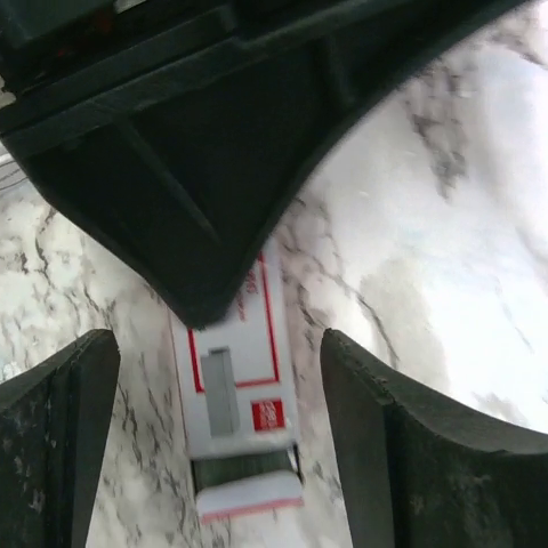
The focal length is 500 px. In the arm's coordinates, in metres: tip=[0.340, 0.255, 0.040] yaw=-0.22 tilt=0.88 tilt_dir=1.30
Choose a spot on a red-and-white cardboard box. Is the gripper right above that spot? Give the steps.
Red-and-white cardboard box: at (236, 383)
Going straight down, the gripper lands at: (215, 331)
Error right in the picture: about 0.006 m
Error up in the picture: about -0.015 m
Picture right, in the arm's axes = (cos(yaw), sin(yaw)) = (cos(-0.22), sin(-0.22)) = (0.976, -0.218)
Picture up, in the arm's axes = (-sin(yaw), cos(yaw)) = (0.218, 0.976)
Move = error right * picture right + error up * picture up = 0.006 * (0.976, -0.218) + (-0.015) * (0.218, 0.976) = (0.003, -0.016) m
New position = tip + move = (0.340, 0.255) + (0.003, -0.016) = (0.343, 0.239) m
Distance to move = sqrt(0.003^2 + (-0.016)^2) = 0.016 m
Lined up (within 0.02 m)? 0.016 < 0.02, so yes
